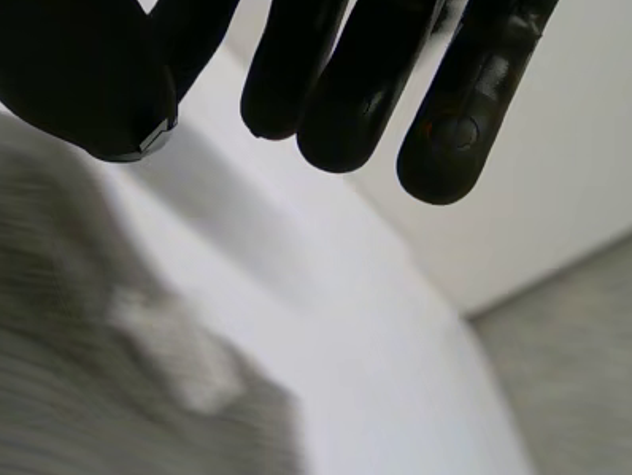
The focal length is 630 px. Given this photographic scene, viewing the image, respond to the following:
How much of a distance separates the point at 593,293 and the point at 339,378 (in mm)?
574

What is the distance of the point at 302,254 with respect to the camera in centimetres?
53.1

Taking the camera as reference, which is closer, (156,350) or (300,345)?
(156,350)

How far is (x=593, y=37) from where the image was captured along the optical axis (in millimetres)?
721

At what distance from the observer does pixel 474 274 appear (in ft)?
3.16

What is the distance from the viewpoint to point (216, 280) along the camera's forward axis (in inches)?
14.59

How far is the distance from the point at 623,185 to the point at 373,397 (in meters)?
0.55

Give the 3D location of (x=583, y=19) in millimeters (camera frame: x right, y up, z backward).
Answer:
(295, 242, -706)

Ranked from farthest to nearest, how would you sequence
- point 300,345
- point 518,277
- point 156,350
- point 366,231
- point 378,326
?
point 518,277 > point 366,231 > point 378,326 > point 300,345 > point 156,350

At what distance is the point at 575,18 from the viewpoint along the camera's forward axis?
0.71 metres

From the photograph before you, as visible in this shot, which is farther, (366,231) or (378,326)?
(366,231)

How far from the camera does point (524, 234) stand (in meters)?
0.91

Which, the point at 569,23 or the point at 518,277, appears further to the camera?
the point at 518,277

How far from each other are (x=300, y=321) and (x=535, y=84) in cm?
47.4

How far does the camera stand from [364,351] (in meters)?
0.53

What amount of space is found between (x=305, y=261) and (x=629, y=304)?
20.92 inches

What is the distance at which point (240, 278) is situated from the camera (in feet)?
1.31

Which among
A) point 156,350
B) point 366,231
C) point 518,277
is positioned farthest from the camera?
point 518,277

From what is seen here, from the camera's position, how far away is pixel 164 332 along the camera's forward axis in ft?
0.97

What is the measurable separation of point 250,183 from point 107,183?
197mm

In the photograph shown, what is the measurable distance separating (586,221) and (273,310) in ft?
2.06

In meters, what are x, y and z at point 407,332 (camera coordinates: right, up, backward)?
(0.093, -0.098, -0.679)

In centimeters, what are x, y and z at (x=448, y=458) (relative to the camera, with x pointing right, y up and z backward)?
(11.1, -18.7, -56.3)
